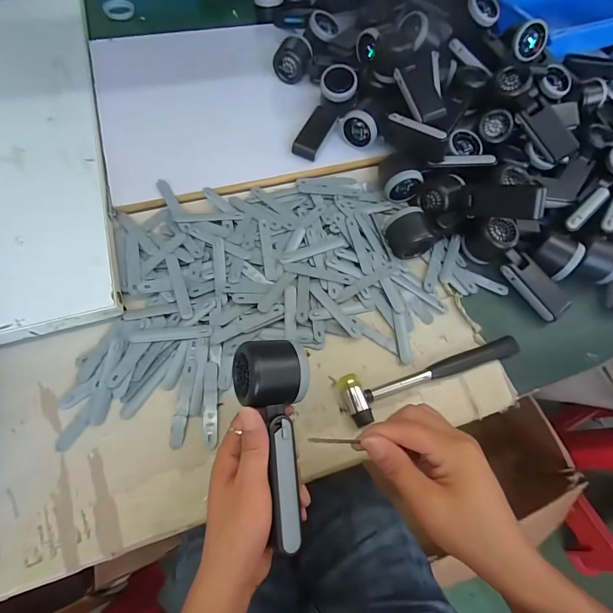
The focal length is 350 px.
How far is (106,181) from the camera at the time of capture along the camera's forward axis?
503 mm

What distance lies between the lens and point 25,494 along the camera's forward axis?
0.354 m

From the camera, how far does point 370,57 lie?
0.601 meters

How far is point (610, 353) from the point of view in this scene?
18.36 inches

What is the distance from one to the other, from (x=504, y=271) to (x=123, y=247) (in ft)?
1.702

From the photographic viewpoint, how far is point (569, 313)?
47.5 cm

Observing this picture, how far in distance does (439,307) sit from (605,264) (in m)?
0.235

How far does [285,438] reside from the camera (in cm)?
28.6

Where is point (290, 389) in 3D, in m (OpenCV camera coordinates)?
(-0.013, 0.071, 0.302)

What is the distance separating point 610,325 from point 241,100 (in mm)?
677

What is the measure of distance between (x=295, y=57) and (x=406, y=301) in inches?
17.61

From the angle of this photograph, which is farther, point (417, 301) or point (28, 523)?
point (417, 301)

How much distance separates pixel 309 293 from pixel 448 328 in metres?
0.191

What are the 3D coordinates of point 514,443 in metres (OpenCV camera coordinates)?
(0.579, 0.382, 0.979)

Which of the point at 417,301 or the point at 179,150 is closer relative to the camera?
the point at 417,301

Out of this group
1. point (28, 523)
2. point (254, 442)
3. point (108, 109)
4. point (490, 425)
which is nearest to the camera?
point (254, 442)

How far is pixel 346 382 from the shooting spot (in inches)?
16.31

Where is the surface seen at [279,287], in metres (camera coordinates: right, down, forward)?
(-0.035, -0.025, 0.455)

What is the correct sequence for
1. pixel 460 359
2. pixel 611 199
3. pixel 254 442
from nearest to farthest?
pixel 254 442
pixel 460 359
pixel 611 199

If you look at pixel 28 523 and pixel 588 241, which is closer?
pixel 28 523

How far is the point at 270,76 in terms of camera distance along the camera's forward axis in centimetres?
63.6

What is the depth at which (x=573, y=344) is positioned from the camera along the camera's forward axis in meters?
0.467

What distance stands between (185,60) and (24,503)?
70.3 centimetres
